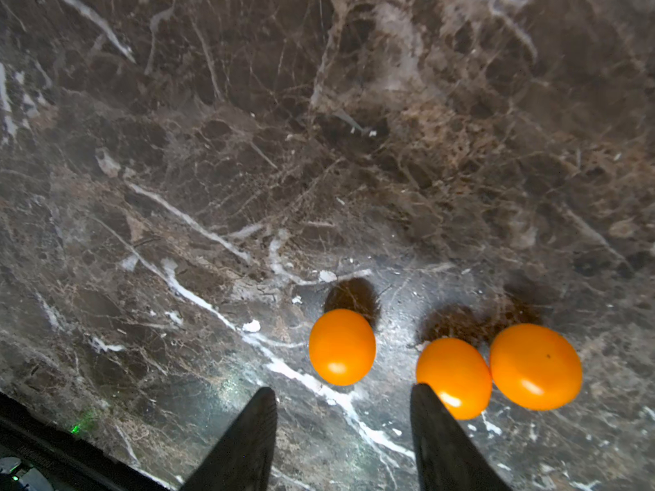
Project the centers of the outer orange fruit seen at (535, 366) and the lone orange fruit seen at (343, 347) onto the image's horizontal axis. Which end of the resulting interval, left or right, comes from the lone orange fruit seen at (343, 347)?
left
Suppose the camera were aimed squarely at the lone orange fruit seen at (343, 347). Which way, right or left, should it pan to center the outer orange fruit seen at (535, 366)?
right
